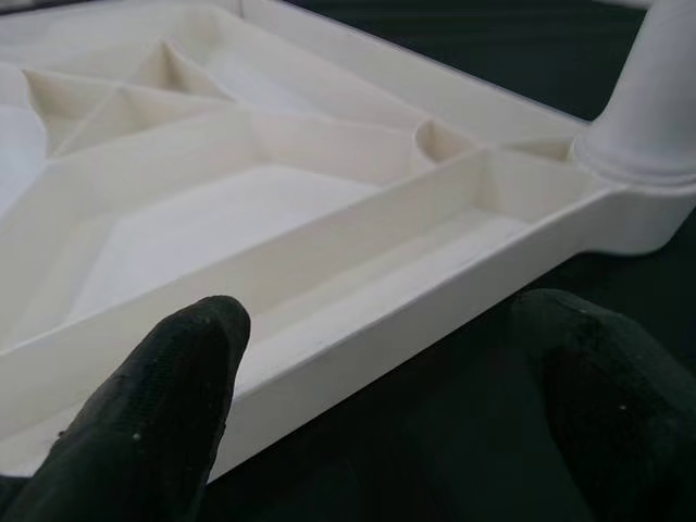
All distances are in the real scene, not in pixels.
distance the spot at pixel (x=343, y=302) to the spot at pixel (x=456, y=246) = 0.061 m
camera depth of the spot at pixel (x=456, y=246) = 0.202 m
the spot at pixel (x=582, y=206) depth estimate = 0.171 m
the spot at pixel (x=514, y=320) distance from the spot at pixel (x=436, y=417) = 0.068 m
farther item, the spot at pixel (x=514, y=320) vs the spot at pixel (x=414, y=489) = the spot at pixel (x=414, y=489)
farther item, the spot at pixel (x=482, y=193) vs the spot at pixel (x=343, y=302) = the spot at pixel (x=482, y=193)
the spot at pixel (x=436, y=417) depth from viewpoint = 0.153 m
